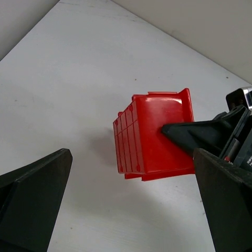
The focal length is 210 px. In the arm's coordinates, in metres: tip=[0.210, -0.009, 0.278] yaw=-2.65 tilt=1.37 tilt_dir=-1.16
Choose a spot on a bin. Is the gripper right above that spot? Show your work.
Bin: pixel (153, 135)
Where the gripper would land: (82, 200)
Error right in the image ≈ 0.058 m
Error up in the image ≈ 0.058 m
Image right, in the arm's axes = (cos(yaw), sin(yaw)) = (cos(-2.65), sin(-2.65)) = (-0.882, -0.472)
Image up, in the arm's axes = (-sin(yaw), cos(yaw)) = (0.472, -0.882)
Move = error right × image right + error up × image up = 0.058 × (-0.882, -0.472) + 0.058 × (0.472, -0.882) = (-0.024, -0.079) m
Goal = tip + move = (0.210, -0.009) + (-0.024, -0.079) = (0.186, -0.088) m
Length of the move = √((-0.024)² + (-0.079)²) = 0.083 m
Lined up (within 0.02 m)? 0.083 ≥ 0.02, so no
